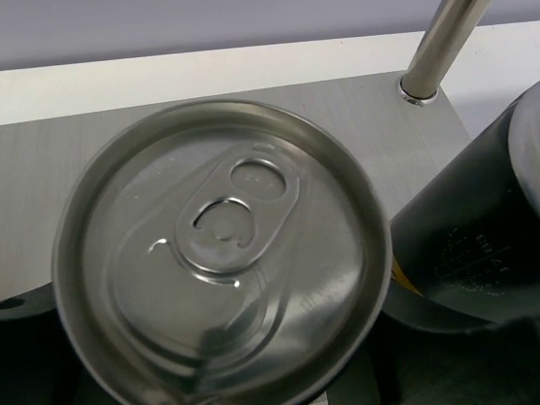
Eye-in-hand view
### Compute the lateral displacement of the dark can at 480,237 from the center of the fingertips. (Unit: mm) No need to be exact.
59 mm right

